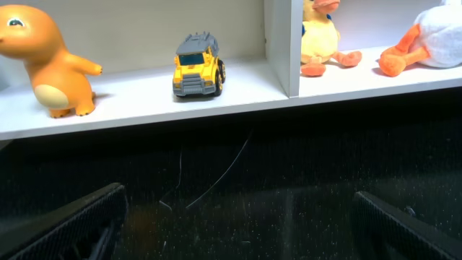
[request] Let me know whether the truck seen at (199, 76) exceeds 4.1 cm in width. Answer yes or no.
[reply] yes
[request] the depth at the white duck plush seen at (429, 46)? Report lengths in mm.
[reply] 291 mm
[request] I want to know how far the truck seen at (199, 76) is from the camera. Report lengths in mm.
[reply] 301 mm
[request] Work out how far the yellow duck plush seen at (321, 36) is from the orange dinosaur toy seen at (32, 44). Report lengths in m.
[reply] 0.366 m
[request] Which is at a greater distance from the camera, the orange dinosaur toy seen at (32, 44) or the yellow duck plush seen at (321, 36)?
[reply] the yellow duck plush
